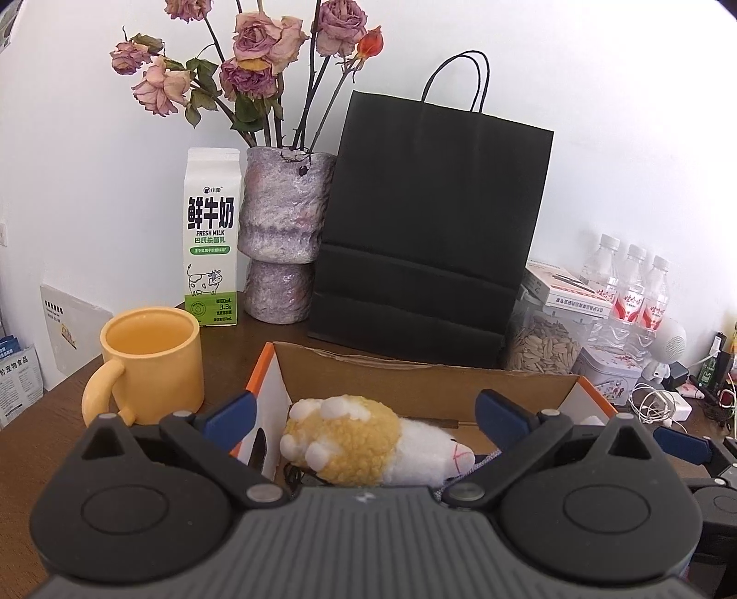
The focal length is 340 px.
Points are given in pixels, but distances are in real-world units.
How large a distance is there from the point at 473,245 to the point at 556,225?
187mm

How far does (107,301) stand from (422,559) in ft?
2.981

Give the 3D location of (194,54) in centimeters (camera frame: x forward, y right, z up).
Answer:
(44.9, -32.1, 47.2)

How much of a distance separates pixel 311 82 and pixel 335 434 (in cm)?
35.4

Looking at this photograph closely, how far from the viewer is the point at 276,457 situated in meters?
0.244

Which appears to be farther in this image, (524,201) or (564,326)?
(564,326)

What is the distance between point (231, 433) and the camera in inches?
4.30

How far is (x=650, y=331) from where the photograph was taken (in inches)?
17.00

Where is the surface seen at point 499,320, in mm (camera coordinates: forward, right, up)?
(413, 168, -15)

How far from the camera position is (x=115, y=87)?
19.30 inches

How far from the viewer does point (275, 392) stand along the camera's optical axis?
276mm

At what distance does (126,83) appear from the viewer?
0.485 meters

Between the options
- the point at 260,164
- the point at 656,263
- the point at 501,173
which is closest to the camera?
the point at 501,173

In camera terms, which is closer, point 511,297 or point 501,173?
point 501,173

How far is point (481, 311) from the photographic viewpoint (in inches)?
16.32

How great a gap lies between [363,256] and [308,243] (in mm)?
75

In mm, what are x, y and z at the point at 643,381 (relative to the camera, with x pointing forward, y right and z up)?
(459, 499, -133)

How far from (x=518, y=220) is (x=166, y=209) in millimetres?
603

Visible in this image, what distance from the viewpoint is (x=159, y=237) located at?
1.925 feet

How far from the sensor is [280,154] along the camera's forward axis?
371 mm

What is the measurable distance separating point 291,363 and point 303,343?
0.499 ft

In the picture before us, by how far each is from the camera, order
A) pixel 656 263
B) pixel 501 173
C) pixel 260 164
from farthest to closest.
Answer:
pixel 656 263 → pixel 260 164 → pixel 501 173

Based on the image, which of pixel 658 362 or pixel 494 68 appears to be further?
pixel 658 362
